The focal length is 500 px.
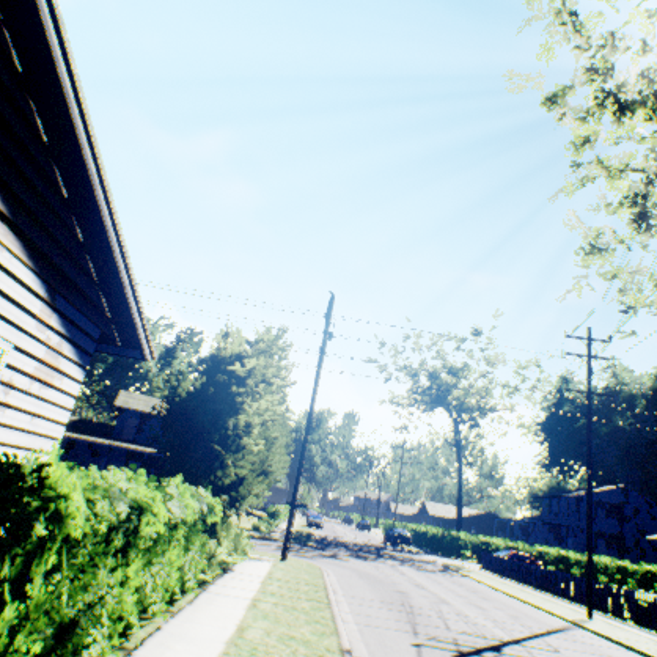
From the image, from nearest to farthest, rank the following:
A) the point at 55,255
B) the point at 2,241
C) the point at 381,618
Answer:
the point at 2,241 → the point at 55,255 → the point at 381,618

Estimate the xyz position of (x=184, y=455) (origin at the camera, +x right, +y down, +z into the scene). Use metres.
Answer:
(-3.47, 3.07, 12.46)

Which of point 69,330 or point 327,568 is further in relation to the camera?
point 327,568

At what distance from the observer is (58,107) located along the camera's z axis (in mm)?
5930

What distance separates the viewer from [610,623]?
1863 cm

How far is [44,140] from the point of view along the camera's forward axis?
6274 millimetres

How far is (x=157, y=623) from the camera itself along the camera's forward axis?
341 inches

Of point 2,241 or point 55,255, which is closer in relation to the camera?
point 2,241

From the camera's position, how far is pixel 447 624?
13.4 metres

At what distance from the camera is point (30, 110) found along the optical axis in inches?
233

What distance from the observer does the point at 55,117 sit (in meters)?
6.03

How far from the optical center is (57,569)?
519 centimetres

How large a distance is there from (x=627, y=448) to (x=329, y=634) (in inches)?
3109

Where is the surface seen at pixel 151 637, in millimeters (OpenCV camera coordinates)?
(-2679, 4713, 7883)

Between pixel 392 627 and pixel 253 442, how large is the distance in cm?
550

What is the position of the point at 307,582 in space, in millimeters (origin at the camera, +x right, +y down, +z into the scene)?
(-628, 7987, 16016)

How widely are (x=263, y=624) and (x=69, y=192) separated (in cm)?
831

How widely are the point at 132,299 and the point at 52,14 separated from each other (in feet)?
14.1

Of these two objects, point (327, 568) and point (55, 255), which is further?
point (327, 568)

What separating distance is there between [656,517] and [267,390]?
212ft

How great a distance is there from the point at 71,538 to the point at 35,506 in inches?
42.9

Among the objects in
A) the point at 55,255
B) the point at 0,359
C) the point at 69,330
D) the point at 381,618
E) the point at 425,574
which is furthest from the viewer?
the point at 425,574

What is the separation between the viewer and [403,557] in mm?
36225
